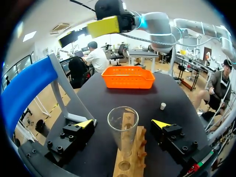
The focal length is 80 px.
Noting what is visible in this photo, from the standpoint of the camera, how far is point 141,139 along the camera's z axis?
19.6 centimetres

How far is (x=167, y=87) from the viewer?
1.451ft

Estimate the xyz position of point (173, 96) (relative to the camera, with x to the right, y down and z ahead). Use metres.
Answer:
(0.290, 0.023, 0.370)

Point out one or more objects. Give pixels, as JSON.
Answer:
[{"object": "tube", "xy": [124, 134]}]

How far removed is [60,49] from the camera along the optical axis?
159.5 cm

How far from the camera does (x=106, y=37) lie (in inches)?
160.40

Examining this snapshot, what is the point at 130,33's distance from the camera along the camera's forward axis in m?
3.852

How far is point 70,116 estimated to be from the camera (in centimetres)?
27.8

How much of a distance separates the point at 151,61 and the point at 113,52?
2.131m

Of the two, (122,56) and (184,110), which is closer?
(184,110)

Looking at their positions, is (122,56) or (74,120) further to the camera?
(122,56)

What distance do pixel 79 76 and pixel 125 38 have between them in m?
4.409

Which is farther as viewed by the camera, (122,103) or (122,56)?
(122,56)

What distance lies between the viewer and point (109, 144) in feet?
0.675

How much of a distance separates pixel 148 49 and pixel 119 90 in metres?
4.577

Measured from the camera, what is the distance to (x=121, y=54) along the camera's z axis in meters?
2.690

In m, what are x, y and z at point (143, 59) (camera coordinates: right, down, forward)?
(0.870, -1.327, 2.893)

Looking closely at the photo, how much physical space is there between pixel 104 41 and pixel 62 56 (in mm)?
2973
